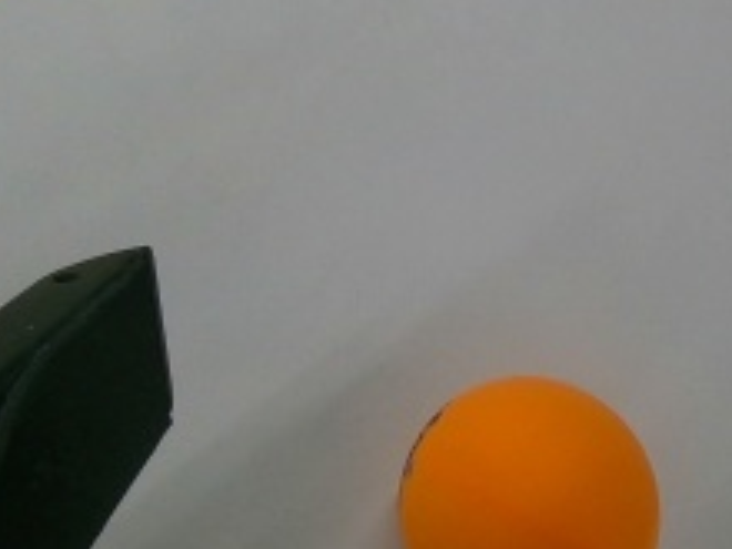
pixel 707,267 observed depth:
15.9 centimetres
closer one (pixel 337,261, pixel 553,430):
pixel 553,430
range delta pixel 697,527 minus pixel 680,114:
-4.8 centimetres
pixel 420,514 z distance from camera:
10.8 centimetres
